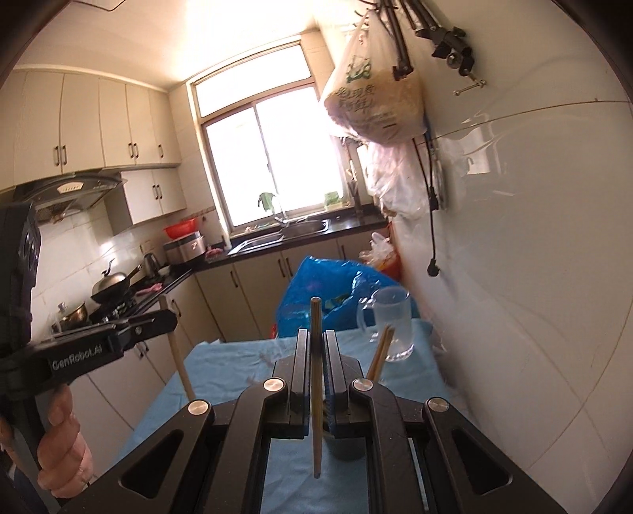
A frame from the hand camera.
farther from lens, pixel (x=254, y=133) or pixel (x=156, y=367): Pixel (x=254, y=133)
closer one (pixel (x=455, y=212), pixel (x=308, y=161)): Pixel (x=455, y=212)
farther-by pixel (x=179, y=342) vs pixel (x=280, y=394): 1.32 m
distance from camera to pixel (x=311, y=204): 2.05 m
